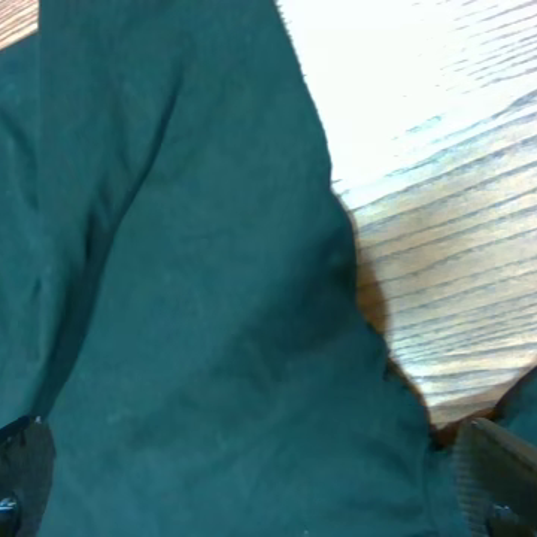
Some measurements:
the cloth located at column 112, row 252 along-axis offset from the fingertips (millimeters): 196
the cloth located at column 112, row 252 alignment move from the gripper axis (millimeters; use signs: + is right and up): -85, -42
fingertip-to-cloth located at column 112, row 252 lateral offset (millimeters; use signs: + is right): -85
